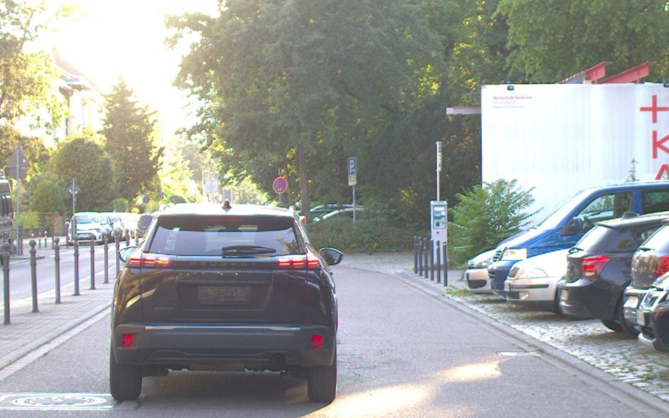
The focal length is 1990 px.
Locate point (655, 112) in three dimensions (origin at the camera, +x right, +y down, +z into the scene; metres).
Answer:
(6.28, -1.88, 39.06)

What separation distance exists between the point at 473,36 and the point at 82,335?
5640cm

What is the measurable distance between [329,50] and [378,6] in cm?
392

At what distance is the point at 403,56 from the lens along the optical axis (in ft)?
225

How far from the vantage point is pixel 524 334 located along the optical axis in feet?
83.2

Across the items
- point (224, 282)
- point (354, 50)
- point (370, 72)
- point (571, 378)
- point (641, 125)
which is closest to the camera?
point (224, 282)

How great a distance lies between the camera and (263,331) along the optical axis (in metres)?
14.5

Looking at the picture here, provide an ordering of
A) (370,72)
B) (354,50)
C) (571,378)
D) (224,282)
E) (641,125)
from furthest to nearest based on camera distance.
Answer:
(354,50), (370,72), (641,125), (571,378), (224,282)

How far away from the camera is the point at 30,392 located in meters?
16.3

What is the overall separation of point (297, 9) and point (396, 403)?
53.0m

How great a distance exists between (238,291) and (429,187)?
55.5 m

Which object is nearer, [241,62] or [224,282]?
[224,282]

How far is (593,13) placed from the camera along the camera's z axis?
5053 centimetres

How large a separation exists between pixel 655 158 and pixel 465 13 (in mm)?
39861

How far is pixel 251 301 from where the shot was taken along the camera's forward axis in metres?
14.5

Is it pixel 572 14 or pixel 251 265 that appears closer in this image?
pixel 251 265

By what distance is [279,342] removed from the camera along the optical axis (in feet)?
47.2

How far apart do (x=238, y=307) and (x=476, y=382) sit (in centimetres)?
394

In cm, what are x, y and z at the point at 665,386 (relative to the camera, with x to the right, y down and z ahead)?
(286, 152, 1723)

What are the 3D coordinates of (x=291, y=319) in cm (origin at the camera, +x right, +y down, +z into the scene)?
(-31, 79, 1442)

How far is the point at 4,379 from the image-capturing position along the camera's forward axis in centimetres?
1740

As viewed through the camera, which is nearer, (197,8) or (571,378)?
(571,378)

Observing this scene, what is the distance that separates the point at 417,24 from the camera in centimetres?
6778
